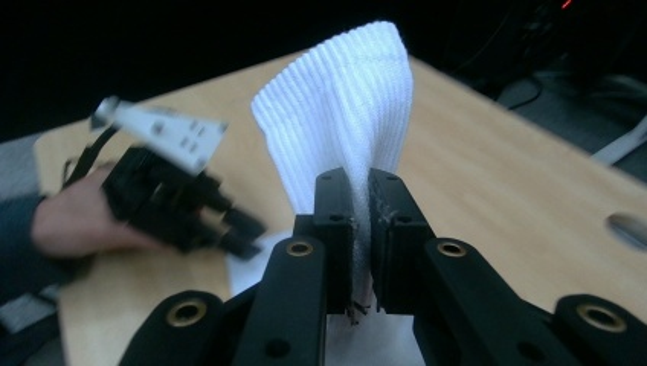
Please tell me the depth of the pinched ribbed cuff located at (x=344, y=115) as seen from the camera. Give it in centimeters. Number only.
10.3

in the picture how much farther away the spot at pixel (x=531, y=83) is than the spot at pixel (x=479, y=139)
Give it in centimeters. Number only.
128.3

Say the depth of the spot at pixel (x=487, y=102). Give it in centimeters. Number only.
52.0

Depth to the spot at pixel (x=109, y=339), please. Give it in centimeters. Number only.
27.8

